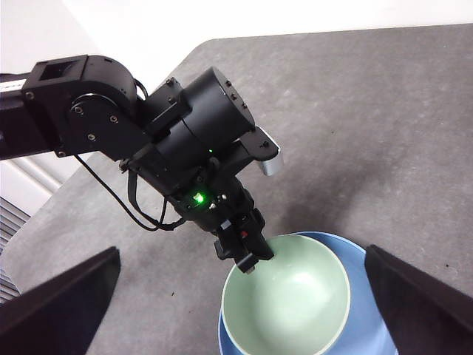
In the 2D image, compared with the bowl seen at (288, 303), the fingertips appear higher.
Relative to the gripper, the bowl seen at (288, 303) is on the right.
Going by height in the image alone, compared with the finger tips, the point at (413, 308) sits lower.
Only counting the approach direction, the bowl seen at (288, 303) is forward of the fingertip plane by 198 mm.
